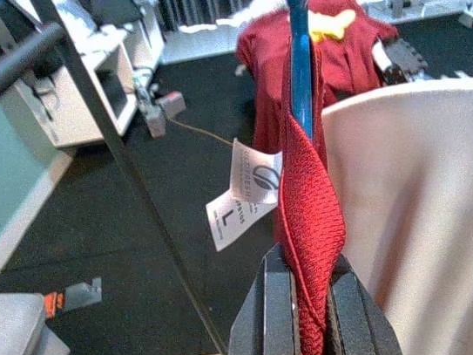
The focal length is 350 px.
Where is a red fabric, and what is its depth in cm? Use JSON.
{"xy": [310, 215], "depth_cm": 8.0}
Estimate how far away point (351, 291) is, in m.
0.078
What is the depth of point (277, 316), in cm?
7.1
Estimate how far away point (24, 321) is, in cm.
73.3
